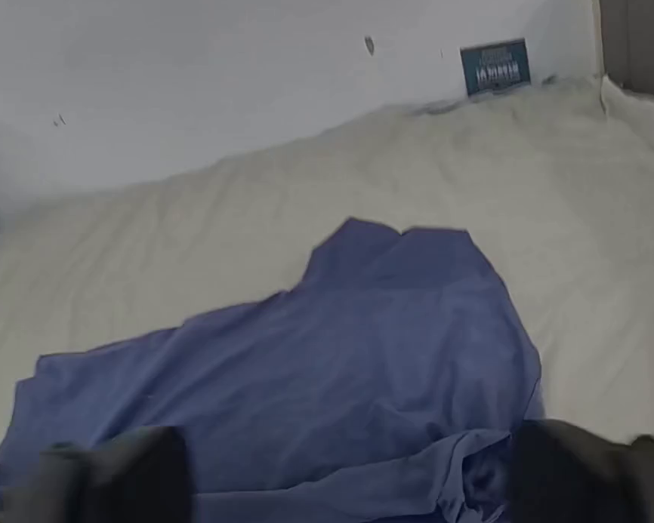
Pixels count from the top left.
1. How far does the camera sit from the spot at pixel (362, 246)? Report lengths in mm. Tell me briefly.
Looking through the camera, the spot at pixel (362, 246) is about 505 mm away.
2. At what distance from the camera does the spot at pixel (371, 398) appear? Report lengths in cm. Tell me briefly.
The depth of the spot at pixel (371, 398) is 37.0 cm.
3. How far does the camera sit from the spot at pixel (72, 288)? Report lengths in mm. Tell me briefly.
Seen from the camera, the spot at pixel (72, 288) lies at a depth of 724 mm.
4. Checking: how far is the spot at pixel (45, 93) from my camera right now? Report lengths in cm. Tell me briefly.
The spot at pixel (45, 93) appears at a camera distance of 109.9 cm.
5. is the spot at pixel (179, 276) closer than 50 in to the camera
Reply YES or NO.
YES.
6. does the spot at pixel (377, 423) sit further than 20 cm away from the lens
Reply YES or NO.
YES.
